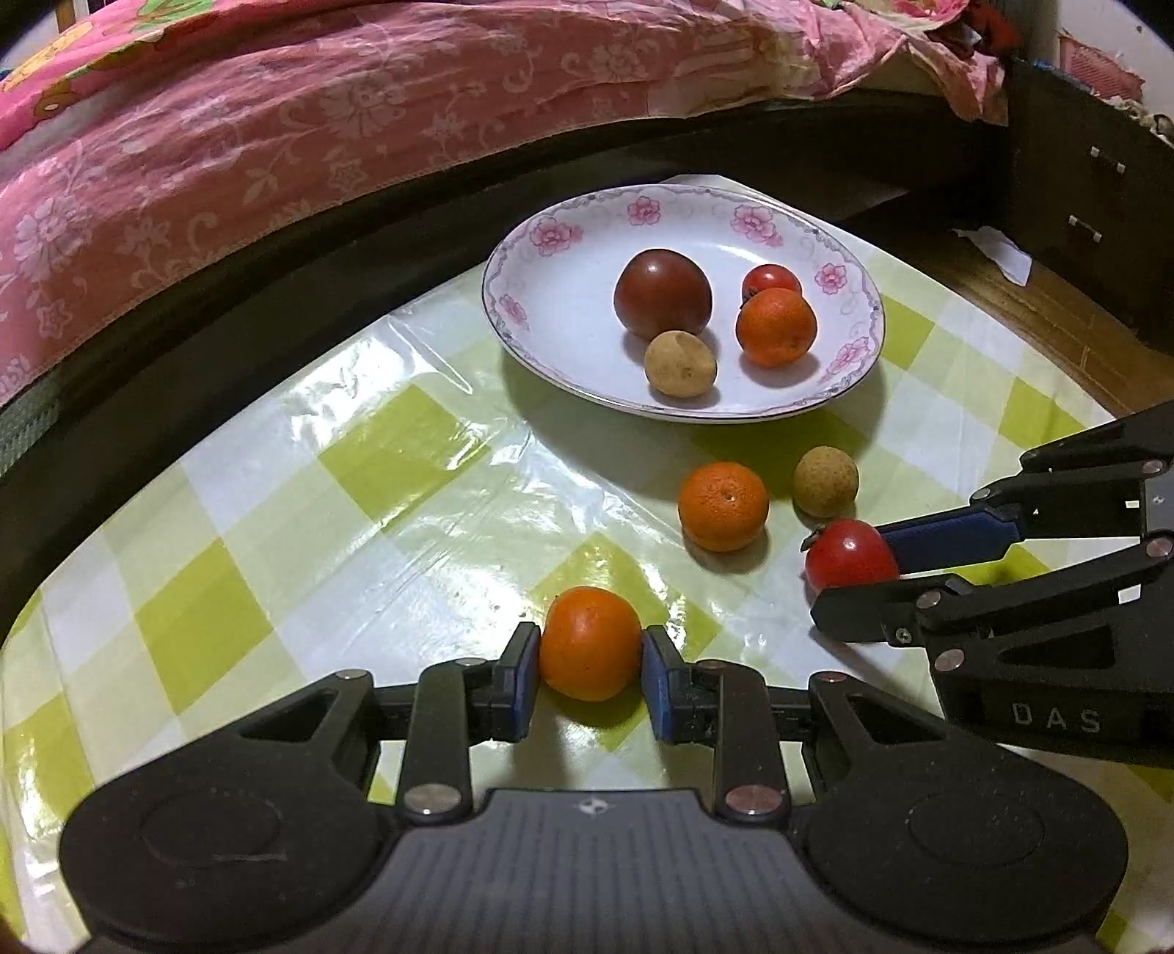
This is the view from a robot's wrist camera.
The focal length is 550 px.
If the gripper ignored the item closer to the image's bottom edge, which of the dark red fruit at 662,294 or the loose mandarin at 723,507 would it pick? The dark red fruit
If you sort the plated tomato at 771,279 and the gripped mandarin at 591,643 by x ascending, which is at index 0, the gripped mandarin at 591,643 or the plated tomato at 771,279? The gripped mandarin
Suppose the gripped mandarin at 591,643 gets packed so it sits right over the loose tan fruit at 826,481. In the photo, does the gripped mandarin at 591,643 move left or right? Right
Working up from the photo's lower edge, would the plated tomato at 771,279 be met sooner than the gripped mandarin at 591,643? No
